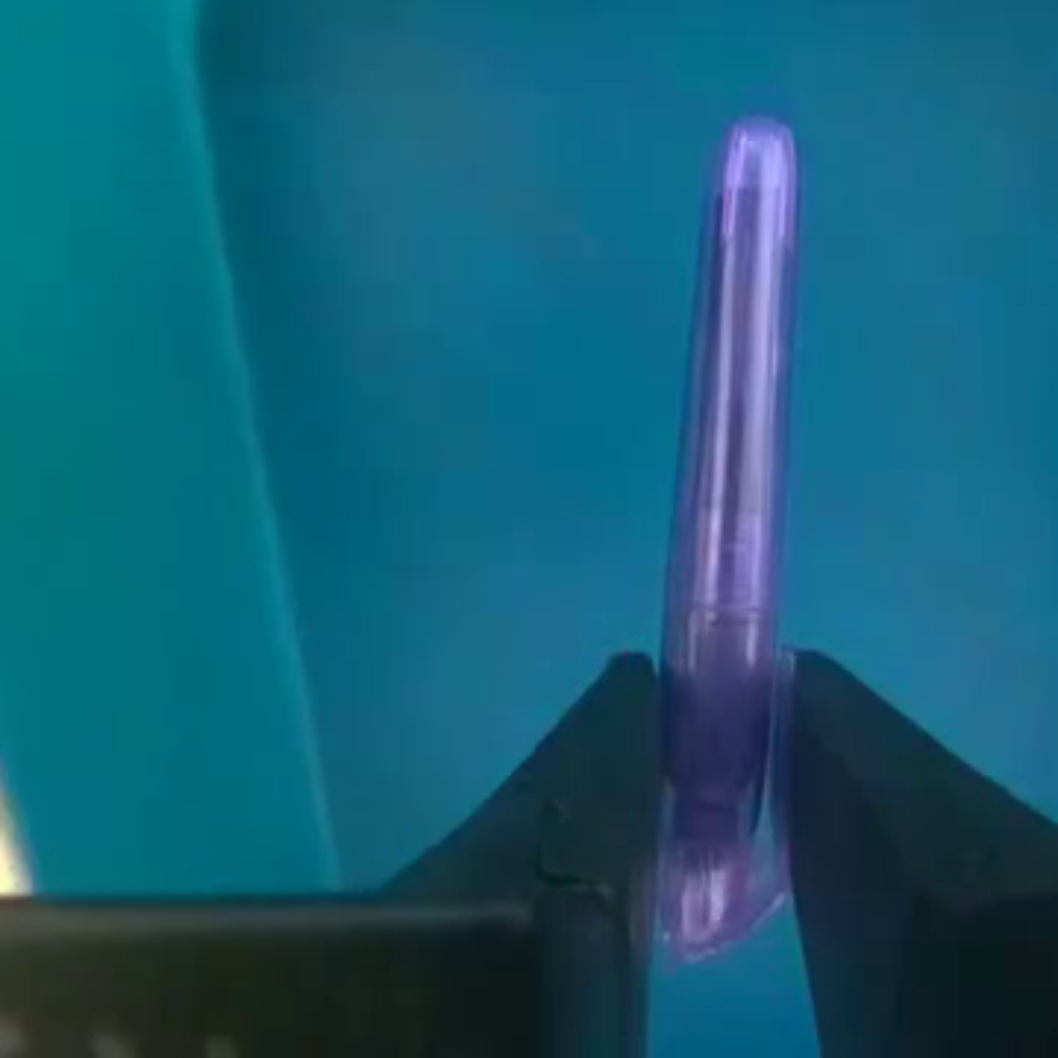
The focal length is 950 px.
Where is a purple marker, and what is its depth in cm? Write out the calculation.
Pixel: (724, 894)
Edges: (674, 536), (777, 539)
Apparent size = √((777 − 674)² + (539 − 536)²) = 103 px
Actual size ≈ 1.1 cm
Depth = focal length × actual size / apparent size = 950 × 1.1 / 103 = 10.1 cm
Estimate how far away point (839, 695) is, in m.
0.092
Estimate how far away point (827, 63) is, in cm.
14.4
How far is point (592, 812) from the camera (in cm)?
6.8
